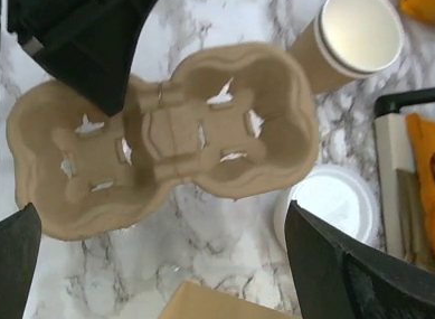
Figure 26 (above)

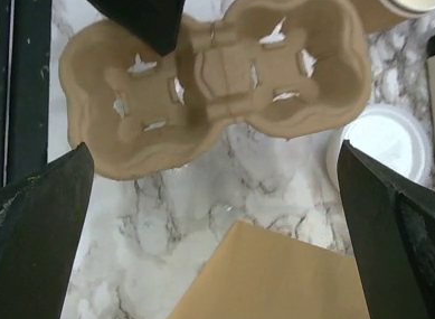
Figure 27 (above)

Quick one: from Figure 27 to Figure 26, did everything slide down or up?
down
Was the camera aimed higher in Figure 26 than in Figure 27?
yes
